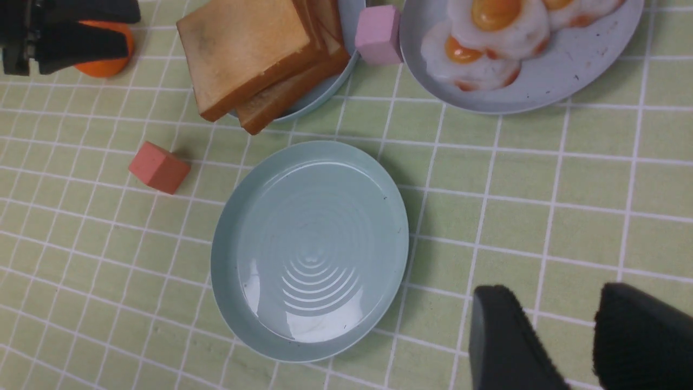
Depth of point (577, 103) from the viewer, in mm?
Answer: 373 mm.
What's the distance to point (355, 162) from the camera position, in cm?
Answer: 42.6 cm.
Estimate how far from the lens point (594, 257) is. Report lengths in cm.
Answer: 33.9 cm.
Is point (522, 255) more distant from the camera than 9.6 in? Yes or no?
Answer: Yes.
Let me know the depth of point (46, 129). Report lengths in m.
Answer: 0.624 m.
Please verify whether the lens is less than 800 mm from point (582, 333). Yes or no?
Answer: Yes.
